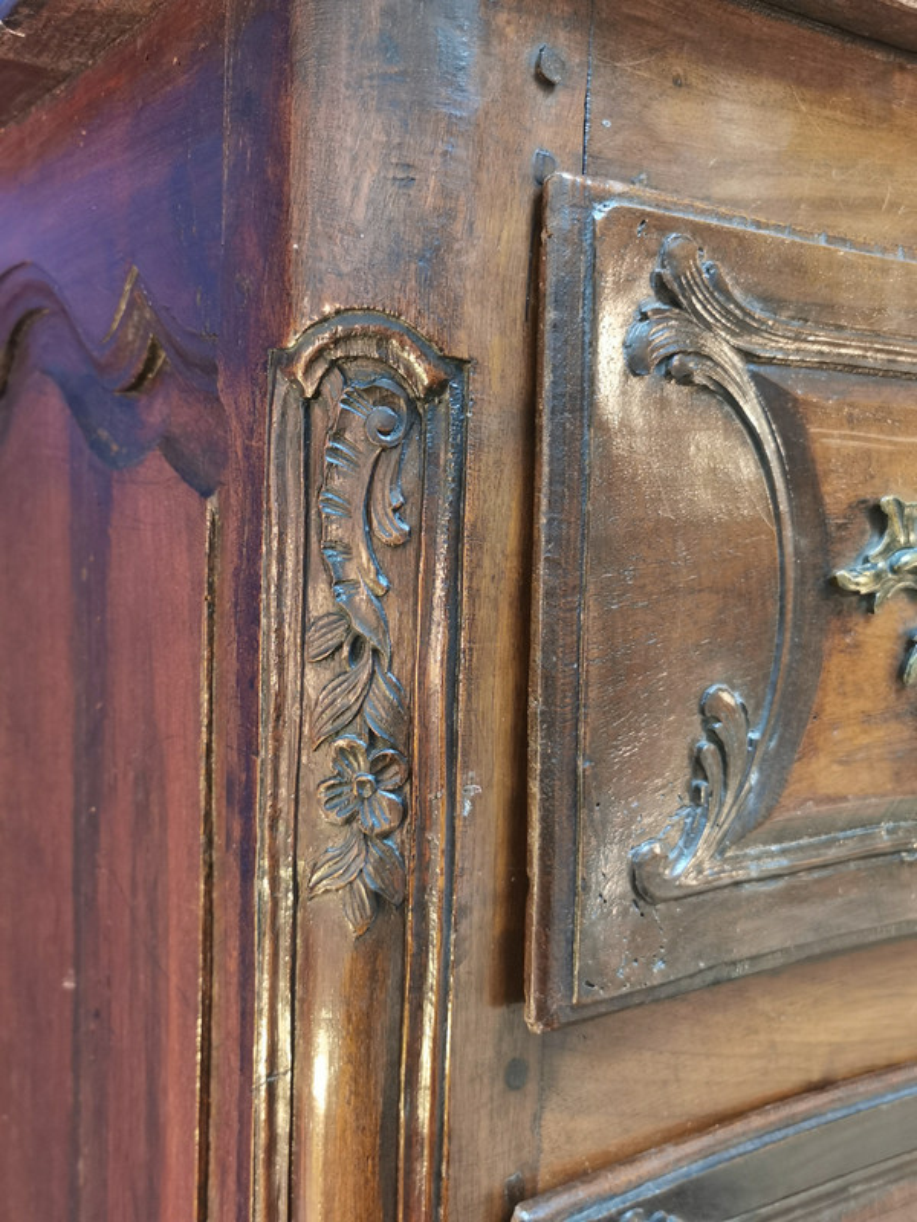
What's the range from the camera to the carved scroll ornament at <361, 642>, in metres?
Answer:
About 0.439 metres
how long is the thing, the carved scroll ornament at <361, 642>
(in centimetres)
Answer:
About 14.5 centimetres
